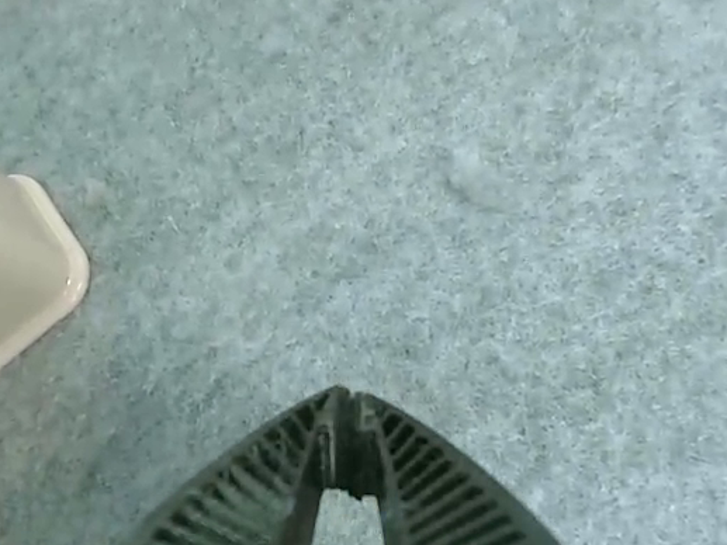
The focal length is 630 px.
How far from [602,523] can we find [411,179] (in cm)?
13.1

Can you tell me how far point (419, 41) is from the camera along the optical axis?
250 mm

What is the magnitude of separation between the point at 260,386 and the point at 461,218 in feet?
0.303

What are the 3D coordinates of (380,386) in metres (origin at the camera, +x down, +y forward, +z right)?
(0.039, 0.213, 0.006)

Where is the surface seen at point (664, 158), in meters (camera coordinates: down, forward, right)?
(-0.039, 0.211, 0.101)

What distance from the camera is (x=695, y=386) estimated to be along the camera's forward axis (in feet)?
0.621

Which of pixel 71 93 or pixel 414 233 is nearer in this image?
pixel 414 233

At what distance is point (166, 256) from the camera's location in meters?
0.250

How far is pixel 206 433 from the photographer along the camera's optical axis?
8.79 inches

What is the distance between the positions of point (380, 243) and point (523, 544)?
15.3 centimetres

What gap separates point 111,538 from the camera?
0.220 metres

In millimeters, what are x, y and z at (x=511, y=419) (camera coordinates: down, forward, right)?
(47, 200, 47)

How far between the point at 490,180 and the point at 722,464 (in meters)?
0.116

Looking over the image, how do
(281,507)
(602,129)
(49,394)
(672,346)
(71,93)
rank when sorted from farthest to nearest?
(71,93)
(49,394)
(602,129)
(672,346)
(281,507)

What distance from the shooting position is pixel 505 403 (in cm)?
20.2

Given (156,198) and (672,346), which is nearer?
(672,346)

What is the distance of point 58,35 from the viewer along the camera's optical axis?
0.296 m

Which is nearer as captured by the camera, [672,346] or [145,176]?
[672,346]

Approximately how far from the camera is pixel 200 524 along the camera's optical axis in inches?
3.45

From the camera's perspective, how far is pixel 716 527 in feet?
0.588

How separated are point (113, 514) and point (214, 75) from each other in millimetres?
174

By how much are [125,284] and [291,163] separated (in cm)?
8.0

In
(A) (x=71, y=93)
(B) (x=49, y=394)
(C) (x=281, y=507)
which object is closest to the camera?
(C) (x=281, y=507)
